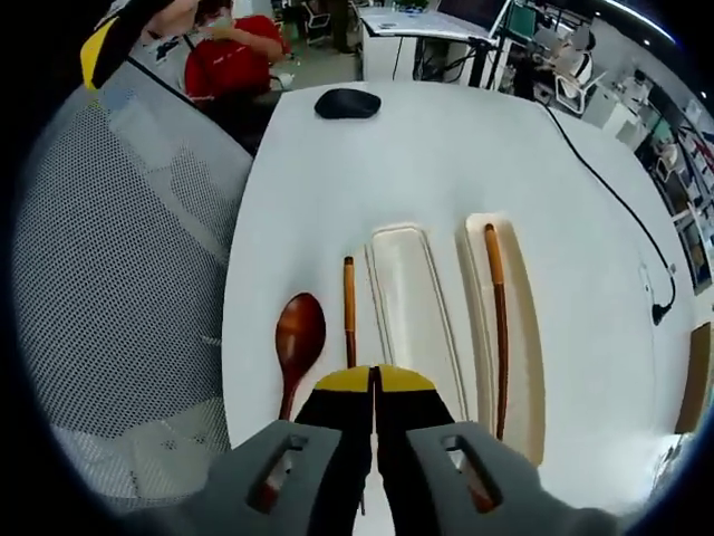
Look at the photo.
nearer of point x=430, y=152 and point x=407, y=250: point x=407, y=250
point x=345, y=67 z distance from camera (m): 2.075
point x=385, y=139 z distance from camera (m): 0.276
